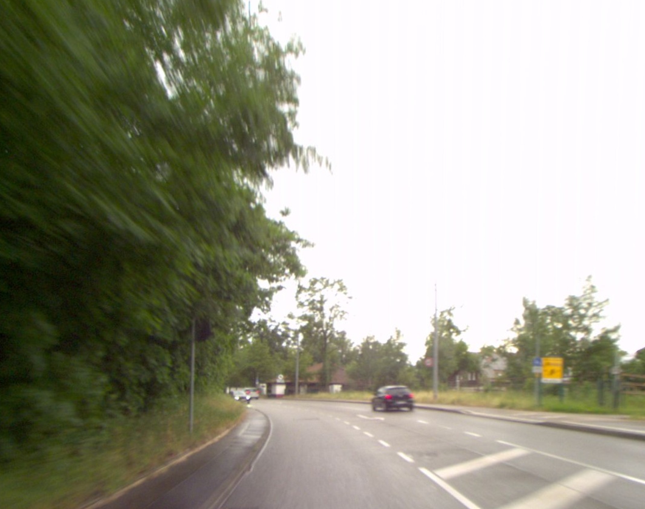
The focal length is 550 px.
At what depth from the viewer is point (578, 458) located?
10.5 meters

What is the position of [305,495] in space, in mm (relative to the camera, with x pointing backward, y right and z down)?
(-7963, -280, 3671)

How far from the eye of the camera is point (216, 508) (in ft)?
22.6

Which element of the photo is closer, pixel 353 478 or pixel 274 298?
pixel 353 478

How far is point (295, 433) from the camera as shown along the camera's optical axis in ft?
62.6

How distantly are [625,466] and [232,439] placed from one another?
1076 cm

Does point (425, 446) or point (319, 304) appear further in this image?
point (319, 304)

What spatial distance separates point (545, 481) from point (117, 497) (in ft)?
21.4

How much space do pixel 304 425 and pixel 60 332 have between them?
15.8m

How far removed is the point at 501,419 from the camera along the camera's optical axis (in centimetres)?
2100

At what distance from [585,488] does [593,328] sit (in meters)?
25.8

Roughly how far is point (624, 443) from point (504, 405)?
53.6 feet

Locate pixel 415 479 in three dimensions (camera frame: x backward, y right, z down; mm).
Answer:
(-9003, 1622, 3875)

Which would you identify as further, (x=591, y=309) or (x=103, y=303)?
(x=591, y=309)

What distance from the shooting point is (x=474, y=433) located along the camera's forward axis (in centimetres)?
1661

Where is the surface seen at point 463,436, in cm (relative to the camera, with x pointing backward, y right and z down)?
(-1544, 418, 531)

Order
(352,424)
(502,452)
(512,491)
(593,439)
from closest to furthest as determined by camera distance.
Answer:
(512,491) → (502,452) → (593,439) → (352,424)

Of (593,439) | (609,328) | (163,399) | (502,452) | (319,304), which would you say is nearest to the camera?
(502,452)

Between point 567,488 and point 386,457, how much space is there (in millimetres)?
4913

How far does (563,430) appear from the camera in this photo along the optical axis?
15.9 metres

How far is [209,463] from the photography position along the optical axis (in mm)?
10828

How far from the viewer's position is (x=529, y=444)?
1312cm

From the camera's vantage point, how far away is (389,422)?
2251 cm
